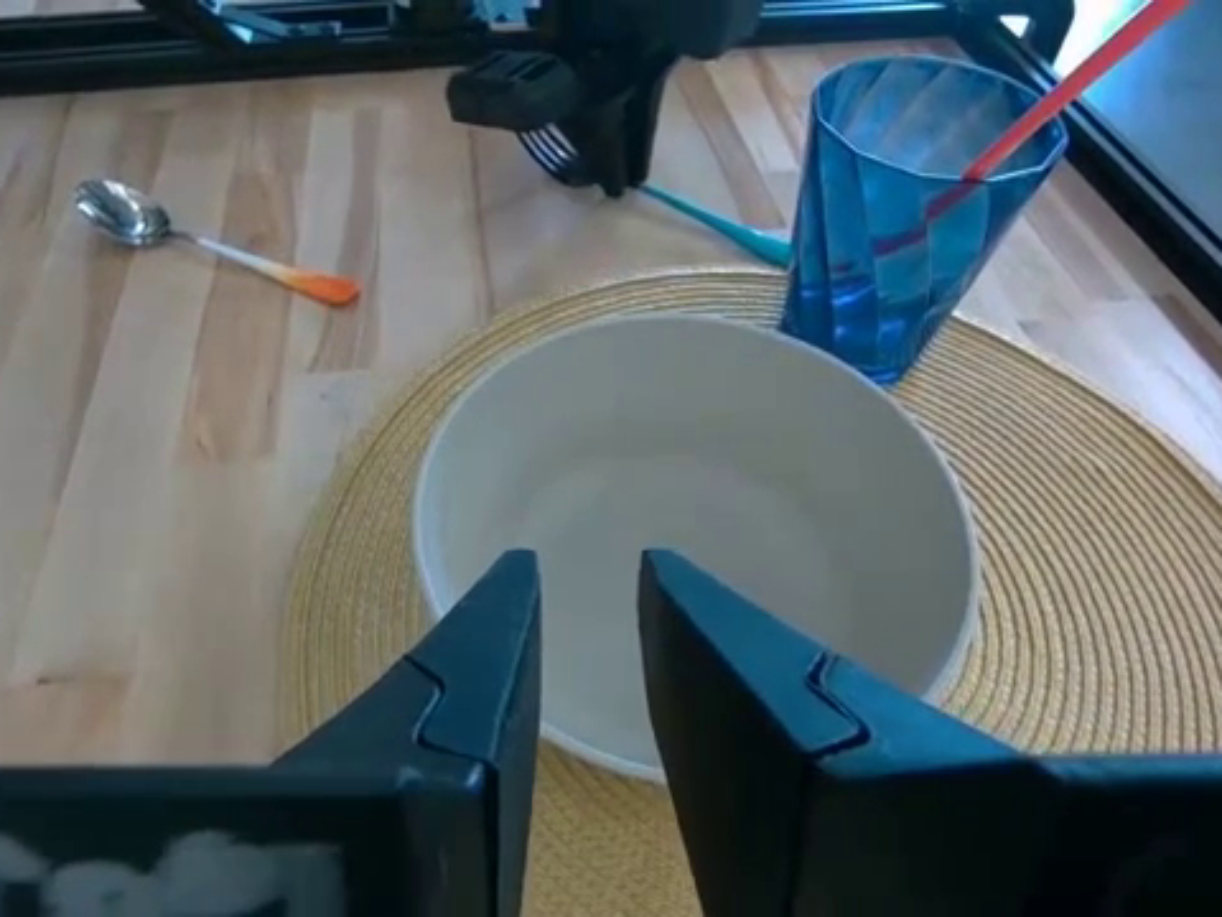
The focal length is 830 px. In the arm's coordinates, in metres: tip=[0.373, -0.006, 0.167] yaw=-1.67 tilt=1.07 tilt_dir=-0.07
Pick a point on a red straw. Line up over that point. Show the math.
Red straw: pixel (1062, 92)
Where the gripper would land: (597, 908)
Gap right in the picture ≈ 0.135 m
Gap up in the picture ≈ 0.165 m
Picture right, in the arm's axes = (cos(yaw), sin(yaw)) = (cos(-1.67), sin(-1.67)) = (-0.099, -0.995)
Picture up, in the arm's axes = (-sin(yaw), cos(yaw)) = (0.995, -0.099)
Move = gap right × picture right + gap up × picture up = 0.135 × (-0.099, -0.995) + 0.165 × (0.995, -0.099) = (0.151, -0.151) m
Target = tip + move = (0.373, -0.006) + (0.151, -0.151) = (0.524, -0.157) m
Distance to move = √(0.151² + (-0.151)²) = 0.214 m
Already lined up (within 0.02 m)? 0.214 ≥ 0.02, so no
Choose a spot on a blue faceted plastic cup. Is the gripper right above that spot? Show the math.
Blue faceted plastic cup: pixel (910, 210)
Where the gripper would land: (597, 908)
Gap right in the picture ≈ 0.120 m
Gap up in the picture ≈ 0.200 m
Picture right, in the arm's axes = (cos(yaw), sin(yaw)) = (cos(-1.67), sin(-1.67)) = (-0.099, -0.995)
Picture up, in the arm's axes = (-sin(yaw), cos(yaw)) = (0.995, -0.099)
Move = gap right × picture right + gap up × picture up = 0.120 × (-0.099, -0.995) + 0.200 × (0.995, -0.099) = (0.187, -0.139) m
Target = tip + move = (0.373, -0.006) + (0.187, -0.139) = (0.560, -0.145) m
Distance to move = √(0.187² + (-0.139)²) = 0.233 m
Lined up (within 0.02 m)? 0.233 ≥ 0.02, so no
